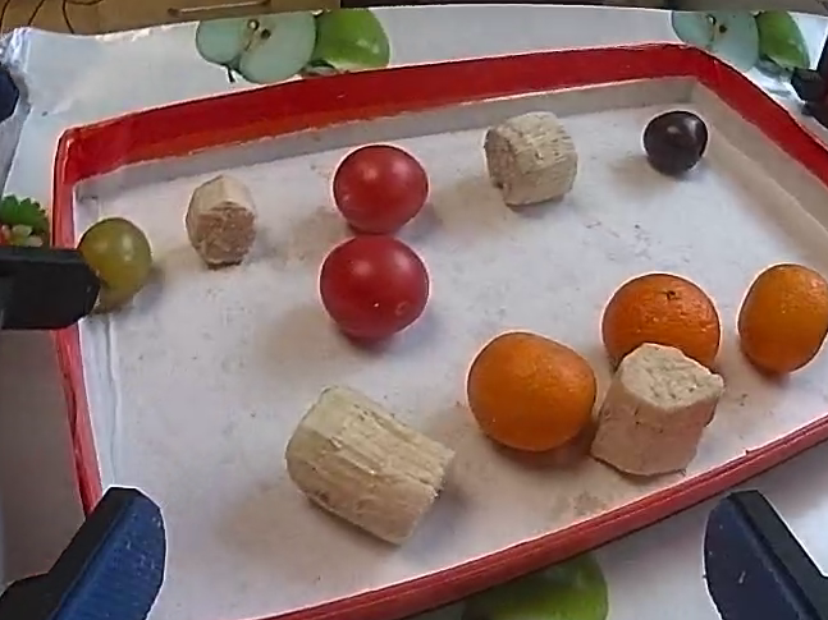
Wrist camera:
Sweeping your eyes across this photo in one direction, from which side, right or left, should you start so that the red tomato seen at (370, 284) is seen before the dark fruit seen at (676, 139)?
left

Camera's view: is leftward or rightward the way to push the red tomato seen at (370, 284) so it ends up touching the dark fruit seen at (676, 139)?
rightward

